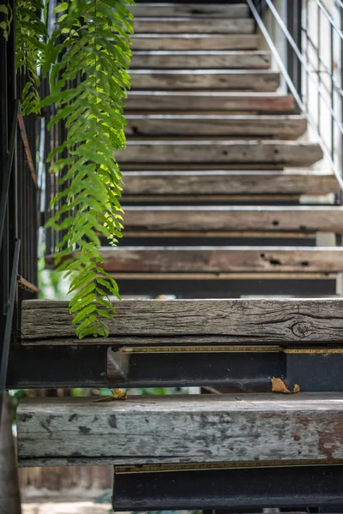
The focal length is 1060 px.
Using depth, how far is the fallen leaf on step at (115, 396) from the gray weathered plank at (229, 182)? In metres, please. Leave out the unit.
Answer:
1.77
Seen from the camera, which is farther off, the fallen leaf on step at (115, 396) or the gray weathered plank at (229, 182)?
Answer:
gray weathered plank
